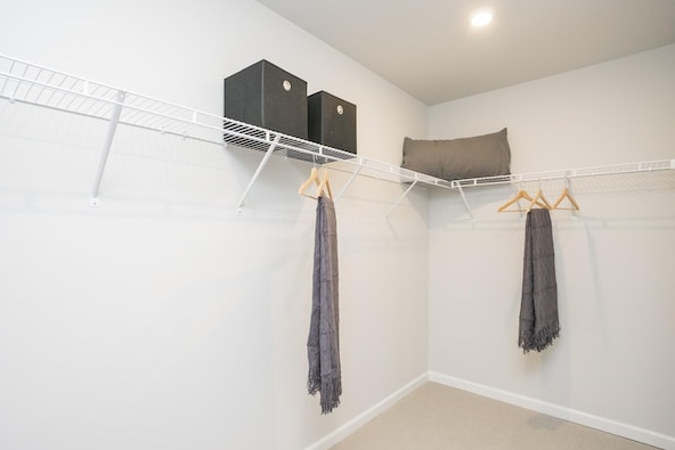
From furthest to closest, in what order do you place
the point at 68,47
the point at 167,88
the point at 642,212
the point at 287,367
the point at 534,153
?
the point at 534,153, the point at 642,212, the point at 287,367, the point at 167,88, the point at 68,47

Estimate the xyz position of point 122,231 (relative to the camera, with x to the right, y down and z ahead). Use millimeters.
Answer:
(-781, 26, 1323)

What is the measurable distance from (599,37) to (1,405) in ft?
10.2

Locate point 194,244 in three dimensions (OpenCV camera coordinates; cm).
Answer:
(-60, 8, 153)

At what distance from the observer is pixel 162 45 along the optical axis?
1452mm

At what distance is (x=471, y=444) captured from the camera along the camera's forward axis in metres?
2.13

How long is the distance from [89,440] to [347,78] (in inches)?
85.8

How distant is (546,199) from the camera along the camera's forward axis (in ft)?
8.47

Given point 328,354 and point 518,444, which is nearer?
point 328,354

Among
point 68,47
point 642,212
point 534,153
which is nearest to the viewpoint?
point 68,47

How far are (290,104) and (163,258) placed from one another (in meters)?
0.81

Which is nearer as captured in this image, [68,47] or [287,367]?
[68,47]

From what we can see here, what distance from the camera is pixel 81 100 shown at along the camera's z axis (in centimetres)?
124

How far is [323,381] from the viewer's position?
1.56m

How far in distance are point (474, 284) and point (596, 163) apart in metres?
1.16

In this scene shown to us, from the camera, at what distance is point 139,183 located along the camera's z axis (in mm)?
1370

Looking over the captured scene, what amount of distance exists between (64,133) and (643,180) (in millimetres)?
2929

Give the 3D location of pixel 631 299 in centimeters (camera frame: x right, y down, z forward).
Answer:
(181, 46, 226)

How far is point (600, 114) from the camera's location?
2.39 meters

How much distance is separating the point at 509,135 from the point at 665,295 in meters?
1.40

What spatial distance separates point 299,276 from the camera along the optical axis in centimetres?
197

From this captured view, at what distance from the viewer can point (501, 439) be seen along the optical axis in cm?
219
